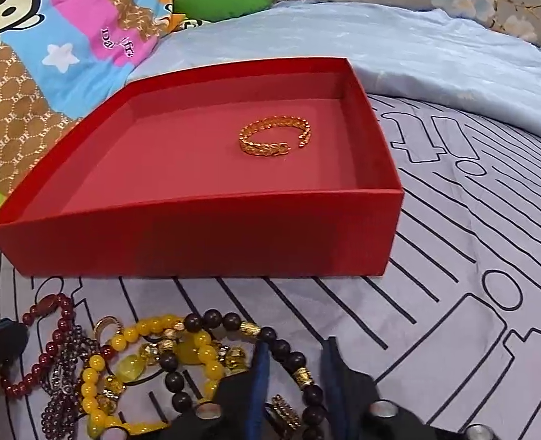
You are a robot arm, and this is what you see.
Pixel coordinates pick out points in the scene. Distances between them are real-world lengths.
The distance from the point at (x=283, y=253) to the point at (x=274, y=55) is 0.316 m.
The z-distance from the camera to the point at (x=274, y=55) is 0.362 m.
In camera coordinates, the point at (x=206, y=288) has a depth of 0.152 m.
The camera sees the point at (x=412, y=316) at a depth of 0.127 m.
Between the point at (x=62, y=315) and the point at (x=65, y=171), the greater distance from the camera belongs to the point at (x=65, y=171).
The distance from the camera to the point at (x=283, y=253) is 0.137 m.
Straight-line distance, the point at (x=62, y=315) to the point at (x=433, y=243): 0.212 m.
